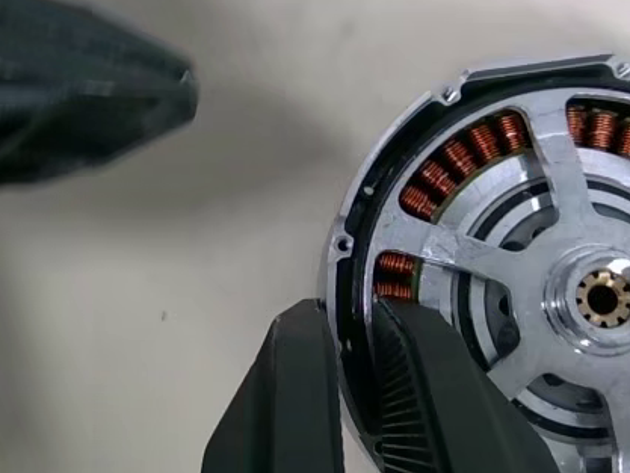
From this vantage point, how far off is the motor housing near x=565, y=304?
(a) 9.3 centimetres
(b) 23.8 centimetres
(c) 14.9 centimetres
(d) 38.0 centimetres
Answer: a
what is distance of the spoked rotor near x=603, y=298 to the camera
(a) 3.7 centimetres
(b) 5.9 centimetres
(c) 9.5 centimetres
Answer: c
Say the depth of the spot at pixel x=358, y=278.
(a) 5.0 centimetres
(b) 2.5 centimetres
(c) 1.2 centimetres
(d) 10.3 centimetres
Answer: d
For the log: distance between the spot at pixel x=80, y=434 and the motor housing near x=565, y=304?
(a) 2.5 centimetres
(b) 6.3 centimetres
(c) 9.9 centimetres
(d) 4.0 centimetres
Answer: c
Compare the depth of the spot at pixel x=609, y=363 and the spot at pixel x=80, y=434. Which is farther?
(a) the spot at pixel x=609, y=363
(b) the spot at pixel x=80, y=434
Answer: b
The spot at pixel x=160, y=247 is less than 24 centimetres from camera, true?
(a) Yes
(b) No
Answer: a
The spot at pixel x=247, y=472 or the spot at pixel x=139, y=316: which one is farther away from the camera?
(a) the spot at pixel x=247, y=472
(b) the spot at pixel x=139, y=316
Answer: b
